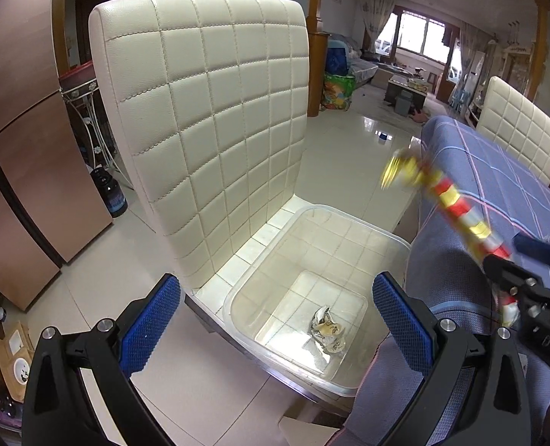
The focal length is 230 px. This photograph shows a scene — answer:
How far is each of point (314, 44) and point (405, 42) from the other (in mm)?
4363

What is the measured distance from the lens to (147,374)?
637mm

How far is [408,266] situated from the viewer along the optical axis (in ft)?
0.892

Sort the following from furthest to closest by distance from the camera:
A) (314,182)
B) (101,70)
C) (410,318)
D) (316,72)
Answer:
(316,72) > (314,182) > (101,70) > (410,318)

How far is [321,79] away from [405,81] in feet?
6.154

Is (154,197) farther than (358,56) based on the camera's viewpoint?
No

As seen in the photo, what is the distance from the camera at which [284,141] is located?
17.69 inches

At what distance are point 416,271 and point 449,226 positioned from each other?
63mm

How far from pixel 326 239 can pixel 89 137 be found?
1.677 metres

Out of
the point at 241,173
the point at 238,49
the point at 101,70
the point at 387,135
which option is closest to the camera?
the point at 101,70

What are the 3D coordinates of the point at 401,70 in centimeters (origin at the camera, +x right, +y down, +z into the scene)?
(260.9, -308.9, 353.6)

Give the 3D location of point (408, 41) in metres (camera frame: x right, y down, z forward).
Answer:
(3.175, -4.236, 3.601)

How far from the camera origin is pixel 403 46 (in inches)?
148.57

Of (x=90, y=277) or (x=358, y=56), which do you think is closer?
(x=90, y=277)

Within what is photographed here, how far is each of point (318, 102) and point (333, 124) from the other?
0.894 feet

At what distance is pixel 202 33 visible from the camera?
0.673 ft

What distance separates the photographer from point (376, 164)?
1640 millimetres

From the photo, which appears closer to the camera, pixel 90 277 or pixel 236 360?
pixel 236 360

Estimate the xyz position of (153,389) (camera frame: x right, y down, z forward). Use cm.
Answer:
(-43.5, 61.1, 60.3)

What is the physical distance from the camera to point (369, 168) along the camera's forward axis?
1593mm

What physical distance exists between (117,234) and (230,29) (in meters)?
1.196

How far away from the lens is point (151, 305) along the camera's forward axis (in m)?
0.082

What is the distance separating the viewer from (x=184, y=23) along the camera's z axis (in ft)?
0.585
